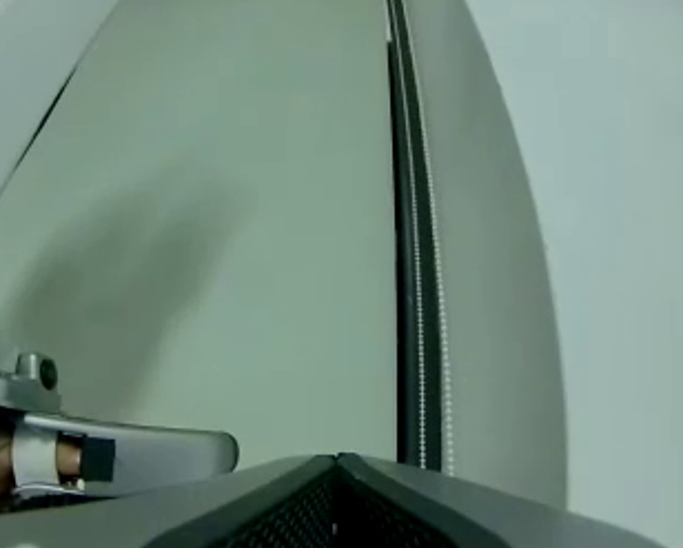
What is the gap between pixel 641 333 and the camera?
139 mm

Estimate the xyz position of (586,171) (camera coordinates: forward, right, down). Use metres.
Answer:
(0.176, 0.150, -0.065)

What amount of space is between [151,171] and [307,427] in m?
0.430

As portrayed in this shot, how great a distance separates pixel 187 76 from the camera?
0.546 m

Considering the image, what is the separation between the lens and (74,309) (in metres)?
0.390

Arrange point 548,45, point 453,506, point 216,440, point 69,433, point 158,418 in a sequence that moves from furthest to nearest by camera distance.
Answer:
point 158,418, point 548,45, point 216,440, point 69,433, point 453,506

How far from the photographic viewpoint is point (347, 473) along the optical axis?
9.1 cm

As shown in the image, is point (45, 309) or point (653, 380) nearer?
point (653, 380)

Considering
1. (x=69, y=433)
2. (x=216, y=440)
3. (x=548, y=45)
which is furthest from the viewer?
(x=548, y=45)

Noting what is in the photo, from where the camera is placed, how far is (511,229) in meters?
0.200

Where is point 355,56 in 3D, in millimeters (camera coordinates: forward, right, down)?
(559, 25, -397)

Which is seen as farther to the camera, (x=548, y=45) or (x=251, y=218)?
(x=251, y=218)

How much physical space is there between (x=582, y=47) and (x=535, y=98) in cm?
11.5

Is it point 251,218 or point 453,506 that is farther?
point 251,218

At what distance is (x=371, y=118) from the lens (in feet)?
1.658

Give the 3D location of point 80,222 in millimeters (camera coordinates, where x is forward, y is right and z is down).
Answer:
(438, -396, -83)

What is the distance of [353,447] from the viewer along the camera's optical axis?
34.5 centimetres

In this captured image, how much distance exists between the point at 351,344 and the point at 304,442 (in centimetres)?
12.4

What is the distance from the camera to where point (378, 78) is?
53.9 centimetres

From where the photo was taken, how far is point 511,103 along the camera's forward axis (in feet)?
0.649

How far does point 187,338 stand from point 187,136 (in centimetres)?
32.2

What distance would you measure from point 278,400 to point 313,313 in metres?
0.109

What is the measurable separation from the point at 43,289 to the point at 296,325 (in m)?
0.387
